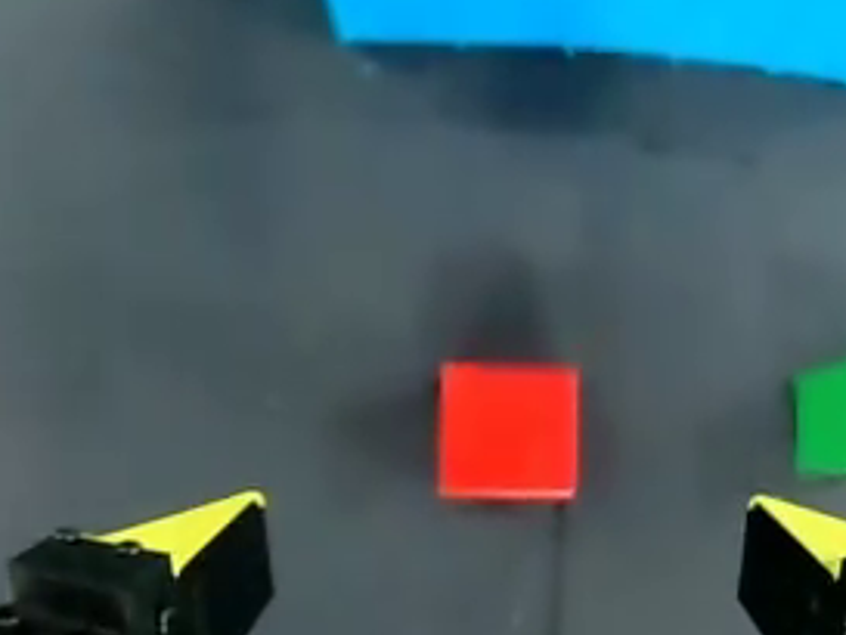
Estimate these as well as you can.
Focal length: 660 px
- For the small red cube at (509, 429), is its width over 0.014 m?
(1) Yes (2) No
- (1) Yes
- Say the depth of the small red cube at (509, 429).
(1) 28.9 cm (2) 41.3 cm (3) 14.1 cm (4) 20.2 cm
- (3) 14.1 cm
